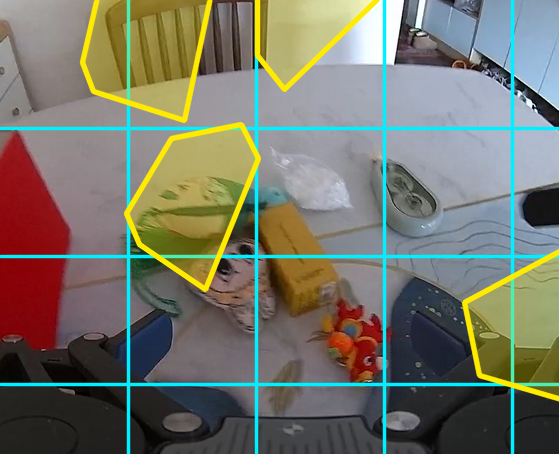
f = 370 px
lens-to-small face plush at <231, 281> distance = 21.6 cm
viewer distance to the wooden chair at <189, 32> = 95.0 cm
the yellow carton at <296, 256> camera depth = 23.2 cm
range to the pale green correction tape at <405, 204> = 29.1 cm
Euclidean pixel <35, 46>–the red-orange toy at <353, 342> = 118.0 cm
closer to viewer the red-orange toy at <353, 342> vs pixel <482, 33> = the red-orange toy at <353, 342>
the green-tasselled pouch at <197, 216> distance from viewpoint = 22.4 cm
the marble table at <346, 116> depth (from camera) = 39.7 cm
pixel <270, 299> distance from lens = 23.0 cm
